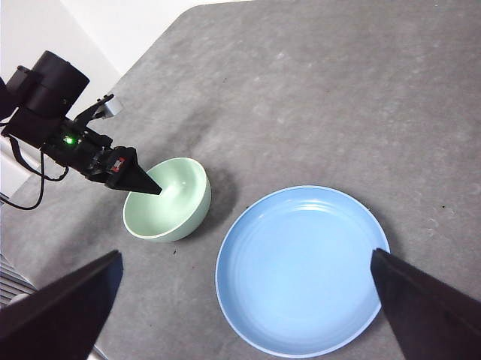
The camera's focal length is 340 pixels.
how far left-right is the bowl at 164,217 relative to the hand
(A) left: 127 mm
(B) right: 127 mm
A
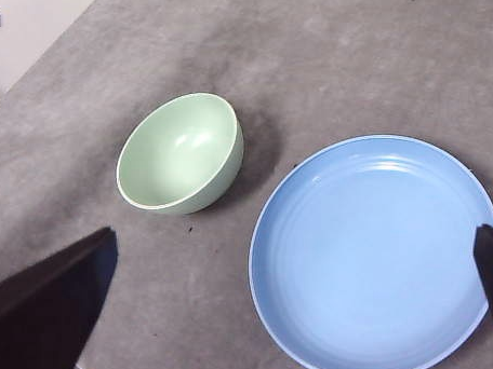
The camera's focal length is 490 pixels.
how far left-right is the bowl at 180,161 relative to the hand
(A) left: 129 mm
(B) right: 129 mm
A
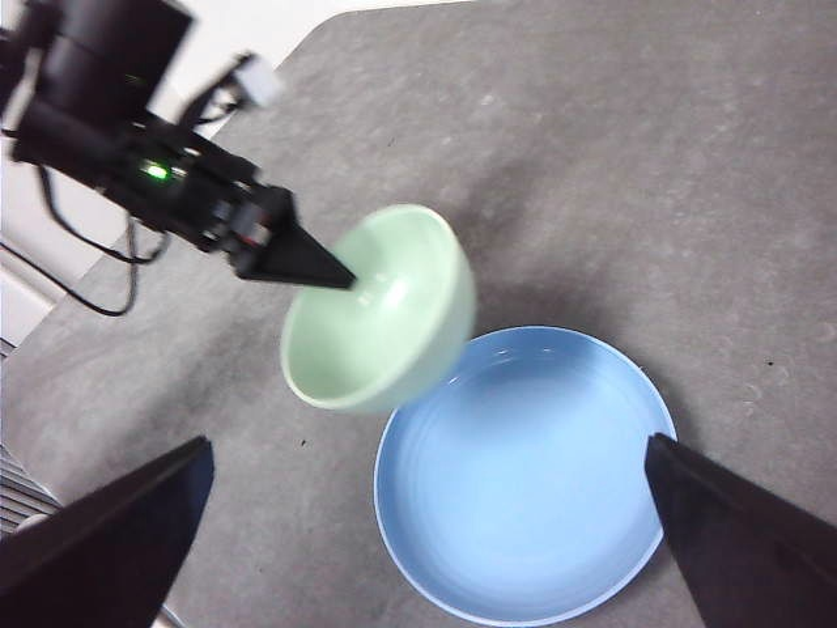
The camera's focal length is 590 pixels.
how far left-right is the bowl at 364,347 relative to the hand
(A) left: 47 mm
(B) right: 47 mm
A
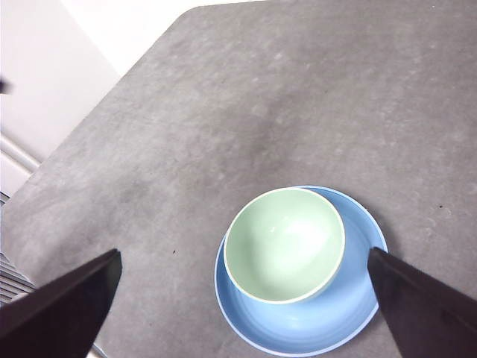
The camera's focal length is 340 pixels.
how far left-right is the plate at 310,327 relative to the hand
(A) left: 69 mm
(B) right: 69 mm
B
